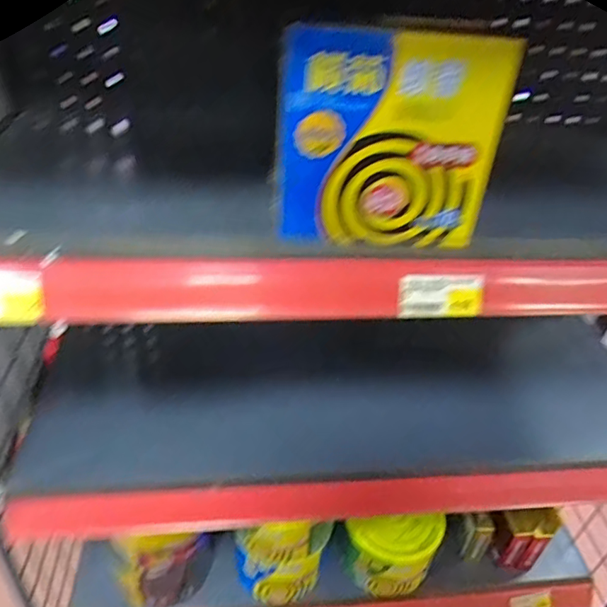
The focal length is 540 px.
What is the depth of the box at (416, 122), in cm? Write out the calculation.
Edges: (276, 136), (501, 136)
Actual size ≈ 14.9 cm
Size in pixels = 501 - 276 = 225 px
Distance from the camera = focal length · actual size / size in pixels = 540 · 14.9 / 225 = 35.8 cm
